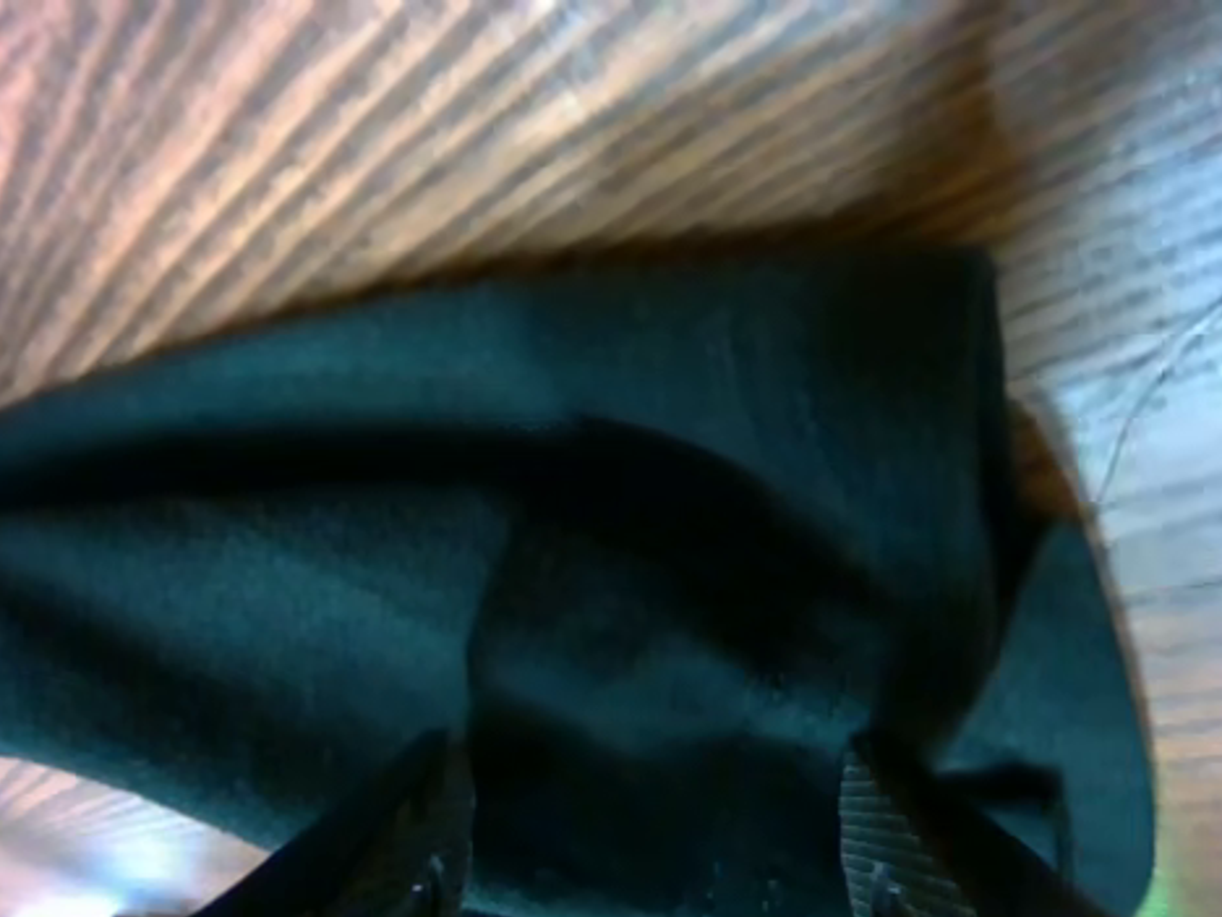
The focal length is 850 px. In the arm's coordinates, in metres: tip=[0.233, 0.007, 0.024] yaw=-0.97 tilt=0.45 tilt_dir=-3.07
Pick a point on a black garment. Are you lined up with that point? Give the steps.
Black garment: at (481, 526)
Going straight down, the gripper lands at: (684, 650)
Offset right in the image ≈ -0.028 m
Offset up in the image ≈ 0.009 m
Image right, in the arm's axes = (cos(yaw), sin(yaw)) = (cos(-0.97), sin(-0.97)) = (0.565, -0.825)
Image up, in the arm's axes = (-sin(yaw), cos(yaw)) = (0.825, 0.565)
Move = offset right × image right + offset up × image up = -0.028 × (0.565, -0.825) + 0.009 × (0.825, 0.565) = (-0.008, 0.028) m
Target = tip + move = (0.233, 0.007) + (-0.008, 0.028) = (0.225, 0.035) m
Distance to move = √((-0.008)² + 0.028²) = 0.029 m
Lined up (within 0.02 m)? 0.029 ≥ 0.02, so no
